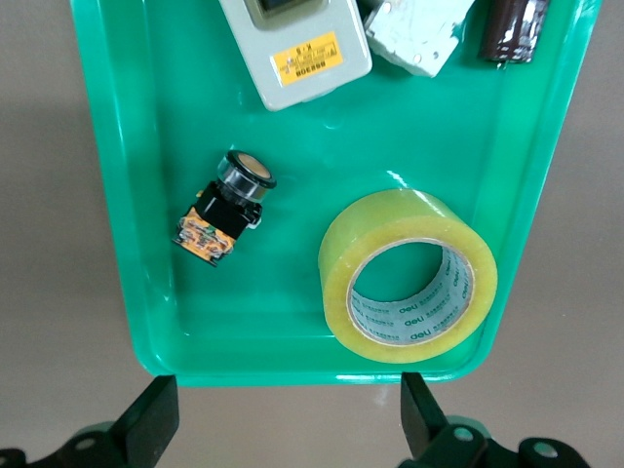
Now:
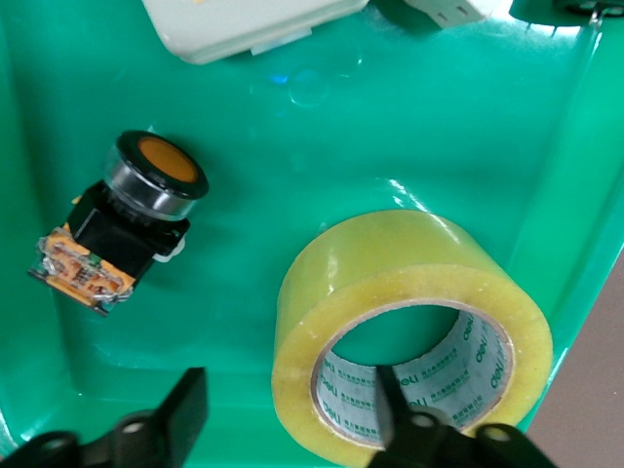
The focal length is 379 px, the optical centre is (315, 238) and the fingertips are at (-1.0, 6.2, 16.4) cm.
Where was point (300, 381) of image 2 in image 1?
[341, 297]
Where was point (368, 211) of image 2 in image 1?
[375, 191]
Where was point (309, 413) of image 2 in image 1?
[347, 320]
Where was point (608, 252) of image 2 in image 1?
[529, 205]
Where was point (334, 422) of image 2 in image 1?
[363, 328]
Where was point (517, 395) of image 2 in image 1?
[478, 301]
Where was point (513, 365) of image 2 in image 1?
[473, 280]
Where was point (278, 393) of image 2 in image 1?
[327, 307]
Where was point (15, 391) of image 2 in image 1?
[155, 324]
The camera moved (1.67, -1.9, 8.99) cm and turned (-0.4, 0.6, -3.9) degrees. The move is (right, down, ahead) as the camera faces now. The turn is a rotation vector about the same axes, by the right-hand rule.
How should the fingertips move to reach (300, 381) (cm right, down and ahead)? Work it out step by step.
Match in image 1: (341, 297)
Lens distortion: small
Without the rotation = (341, 297) rotated by (0.4, -0.6, 3.9) degrees = (333, 296)
Parallax in y = 296 - 381 = -85 px
Pixels from centre = 296 - 238 = 58 px
Depth = (focal length × move down - pixels from centre × move ahead) / parallax = (379 × (-1.9) - 58 × 8.99) / (-85) = (-720.1 - 521.42) / (-85) = -1241.52 / (-85) = 14.6 cm
Right of the camera = (x - centre x) × depth / focal length = (300 - 315) × 14.6 / 379 = -0.6 cm
Down from the camera = (y - centre y) × depth / focal length = (381 - 238) × 14.6 / 379 = 5.5 cm
Offset = (right, down, depth) - fingertips = (-0.6, 5.5, 14.6) - (-1.0, 6.2, 16.4) = (0.4, -0.7, -1.8) cm
Between the fingers? yes
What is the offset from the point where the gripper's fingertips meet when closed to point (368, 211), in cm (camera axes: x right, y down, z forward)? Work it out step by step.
Match in image 1: (375, 191)
Lens distortion: small
Without the rotation = (375, 191) rotated by (0.4, -0.6, 3.9) degrees = (374, 192)
Parallax in y = 192 - 211 = -19 px
Pixels from centre = 192 - 238 = -46 px
Depth = (focal length × move down - pixels from centre × move ahead) / parallax = (379 × (-1.9) - (-46) × 8.99) / (-19) = (-720.1 - (-413.54)) / (-19) = -306.56 / (-19) = 16.1 cm
Right of the camera = (x - centre x) × depth / focal length = (368 - 315) × 16.1 / 379 = 2.3 cm
Down from the camera = (y - centre y) × depth / focal length = (211 - 238) × 16.1 / 379 = -1.1 cm
Offset = (right, down, depth) - fingertips = (2.3, -1.1, 16.1) - (-1.0, 6.2, 16.4) = (3.3, -7.3, -0.3) cm
Between the fingers? no
